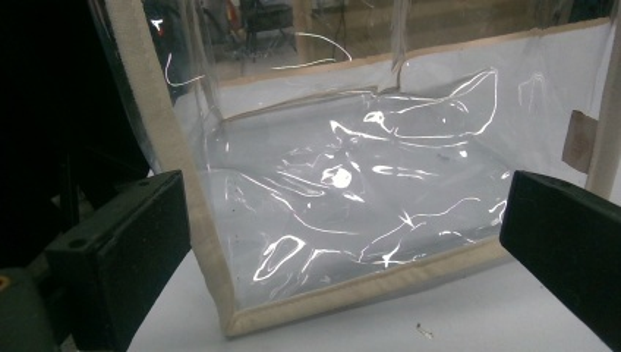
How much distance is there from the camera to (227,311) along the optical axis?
0.479 feet

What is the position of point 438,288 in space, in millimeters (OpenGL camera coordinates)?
(63, -55, -157)

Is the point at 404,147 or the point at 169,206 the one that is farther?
the point at 404,147

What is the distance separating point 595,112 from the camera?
0.566ft

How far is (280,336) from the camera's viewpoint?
0.146 m

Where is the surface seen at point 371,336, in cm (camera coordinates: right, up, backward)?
(2.7, -7.1, -14.1)

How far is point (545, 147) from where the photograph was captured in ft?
0.834

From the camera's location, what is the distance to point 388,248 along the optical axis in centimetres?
18.4

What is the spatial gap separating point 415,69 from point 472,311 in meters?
0.353

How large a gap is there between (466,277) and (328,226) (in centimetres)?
8.2

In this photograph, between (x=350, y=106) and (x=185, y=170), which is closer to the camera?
(x=185, y=170)

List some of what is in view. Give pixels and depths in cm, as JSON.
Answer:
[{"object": "bag", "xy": [344, 198], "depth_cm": 22.3}]

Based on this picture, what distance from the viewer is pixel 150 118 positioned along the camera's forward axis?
10.8 centimetres

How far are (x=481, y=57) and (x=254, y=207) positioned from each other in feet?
1.289

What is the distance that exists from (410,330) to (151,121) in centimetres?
13.7

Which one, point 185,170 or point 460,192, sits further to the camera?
point 460,192

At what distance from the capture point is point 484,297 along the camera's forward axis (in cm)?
15.1

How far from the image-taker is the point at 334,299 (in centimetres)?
15.2
